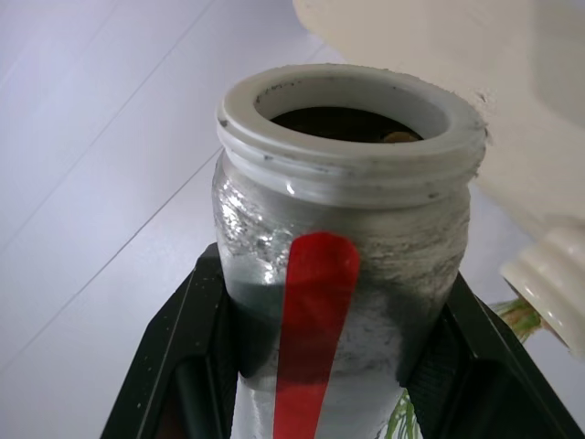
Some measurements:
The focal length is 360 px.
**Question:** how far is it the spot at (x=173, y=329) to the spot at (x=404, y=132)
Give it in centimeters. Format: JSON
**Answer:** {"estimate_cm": 5.6}

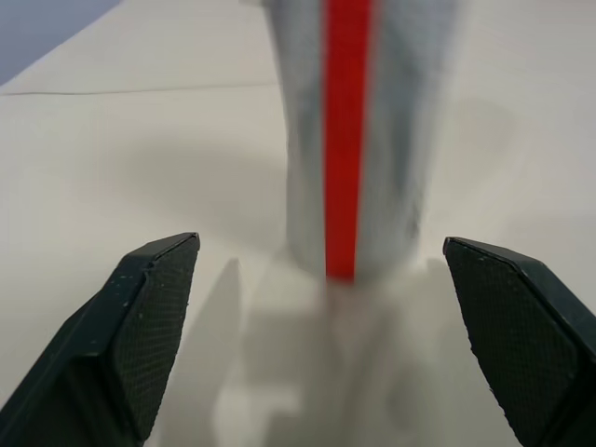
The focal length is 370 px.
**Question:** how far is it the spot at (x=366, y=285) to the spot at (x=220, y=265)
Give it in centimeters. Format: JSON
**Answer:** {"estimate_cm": 5.4}

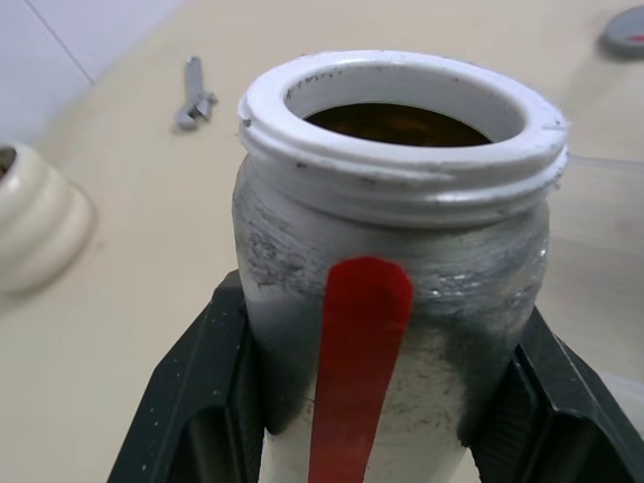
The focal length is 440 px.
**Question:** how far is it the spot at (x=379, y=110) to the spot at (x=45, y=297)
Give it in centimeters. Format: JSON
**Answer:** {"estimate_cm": 35.7}

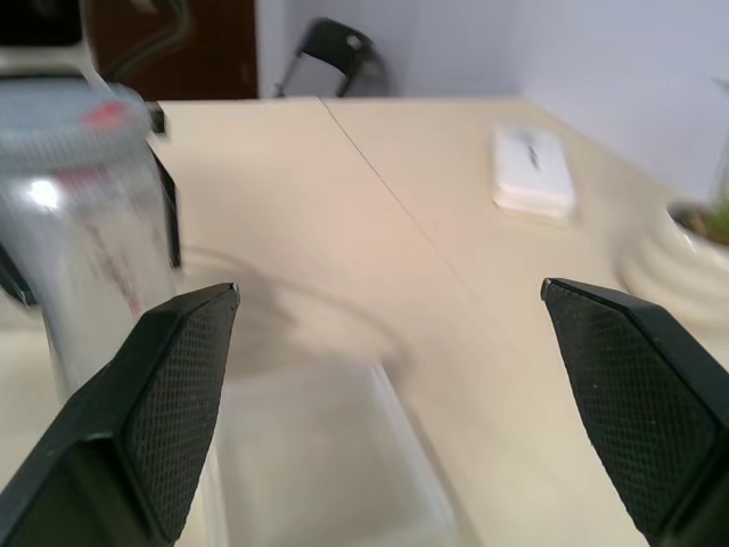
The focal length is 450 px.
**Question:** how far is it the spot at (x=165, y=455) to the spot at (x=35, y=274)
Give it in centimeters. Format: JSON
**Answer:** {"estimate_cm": 8.9}

